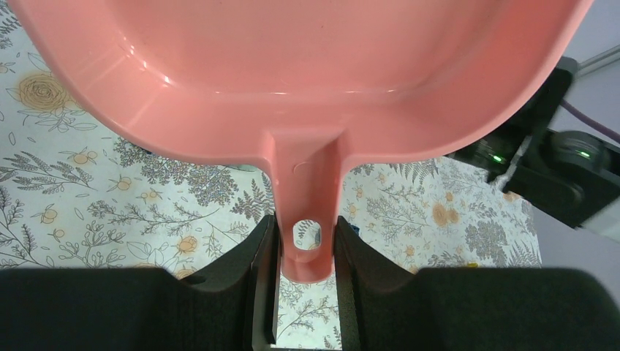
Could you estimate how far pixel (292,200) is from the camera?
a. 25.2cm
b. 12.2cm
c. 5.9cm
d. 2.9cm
b
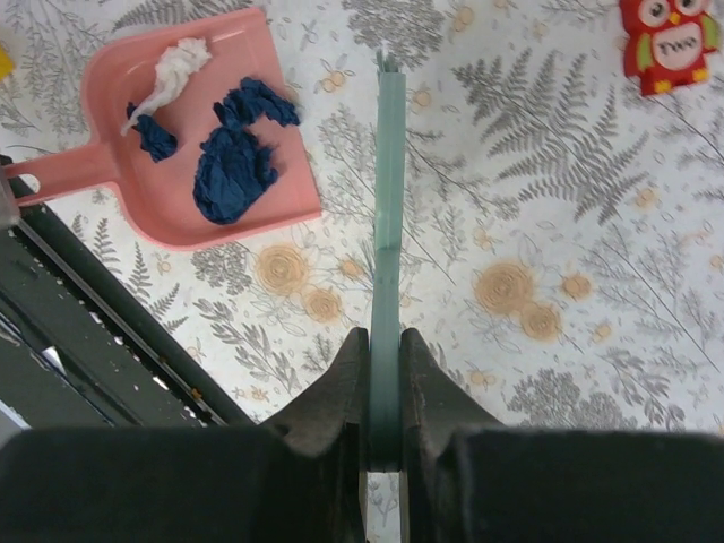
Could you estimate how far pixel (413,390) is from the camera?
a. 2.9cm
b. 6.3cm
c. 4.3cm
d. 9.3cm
d
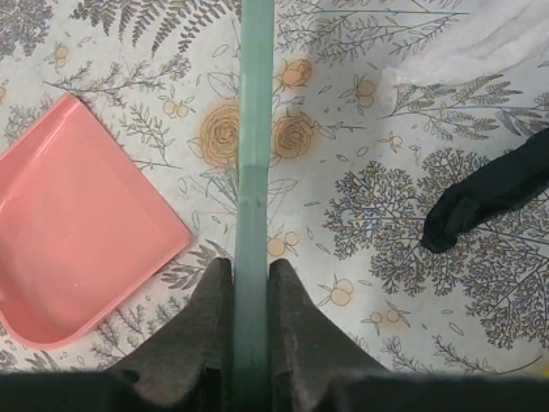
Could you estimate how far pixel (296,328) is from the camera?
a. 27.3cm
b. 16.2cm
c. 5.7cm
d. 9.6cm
d
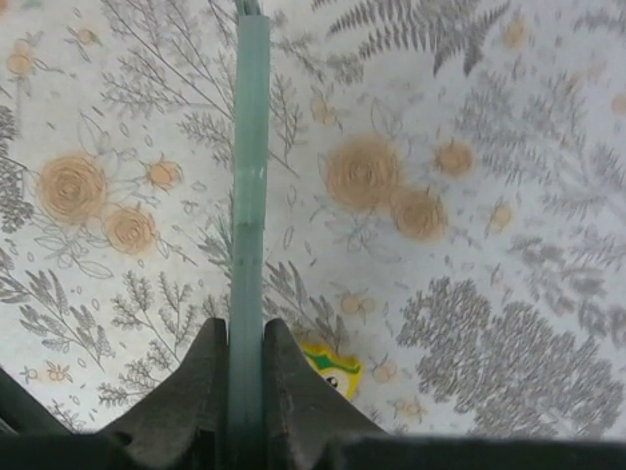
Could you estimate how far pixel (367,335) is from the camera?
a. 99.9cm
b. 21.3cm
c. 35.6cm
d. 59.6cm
c
